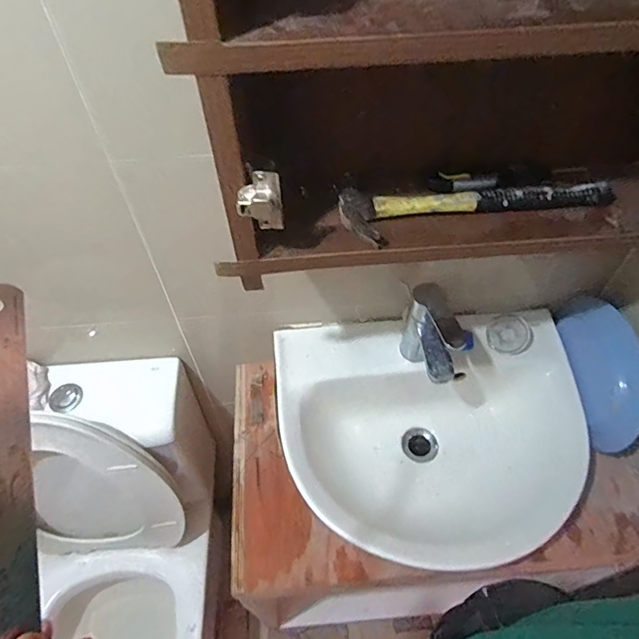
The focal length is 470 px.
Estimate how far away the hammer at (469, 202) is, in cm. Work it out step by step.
Edges: (338, 210), (611, 203)
Actual span across the view ≈ 30.1 cm
Span in the image = √((611 − 338)² + (210 − 203)²) = 273 px
Depth = focal length × actual span ÷ span in the image = 470 × 30.1 ÷ 273 = 51.8 cm
